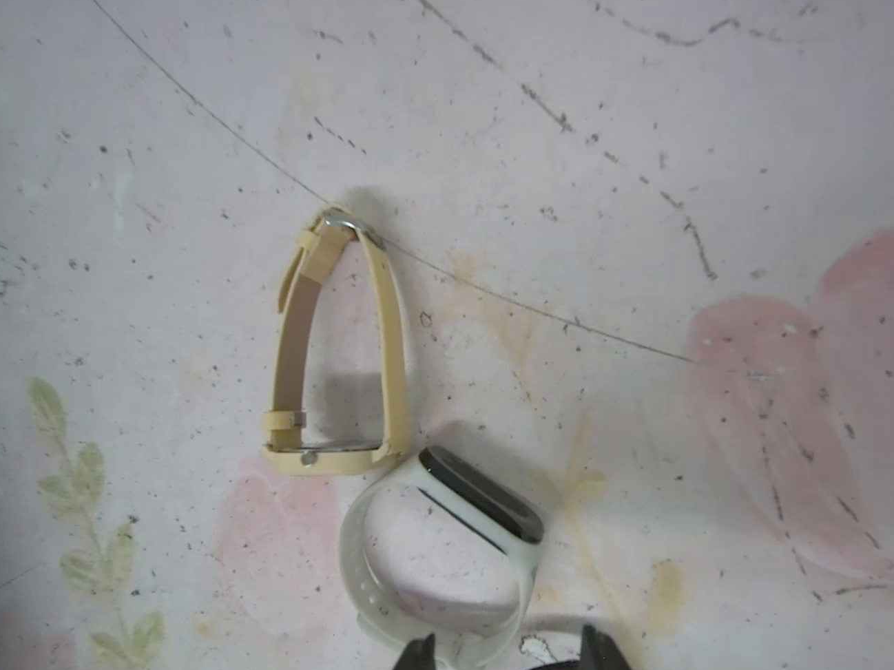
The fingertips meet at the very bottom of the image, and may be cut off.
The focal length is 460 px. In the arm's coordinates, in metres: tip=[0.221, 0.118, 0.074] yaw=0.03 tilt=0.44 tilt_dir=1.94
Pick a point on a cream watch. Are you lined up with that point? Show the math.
Cream watch: at (324, 240)
Going straight down, the gripper lands at: (528, 571)
Gap right in the picture ≈ -0.065 m
Gap up in the picture ≈ 0.094 m
Picture right, in the arm's axes = (cos(yaw), sin(yaw)) = (cos(0.03), sin(0.03)) = (1.000, 0.030)
Picture up, in the arm's axes = (-sin(yaw), cos(yaw)) = (-0.030, 1.000)
Move = gap right × picture right + gap up × picture up = -0.065 × (1.000, 0.030) + 0.094 × (-0.030, 1.000) = (-0.068, 0.092) m
Goal = tip + move = (0.221, 0.118) + (-0.068, 0.092) = (0.153, 0.210) m
Distance to move = √((-0.068)² + 0.092²) = 0.114 m
Lined up (within 0.02 m)? 0.114 ≥ 0.02, so no
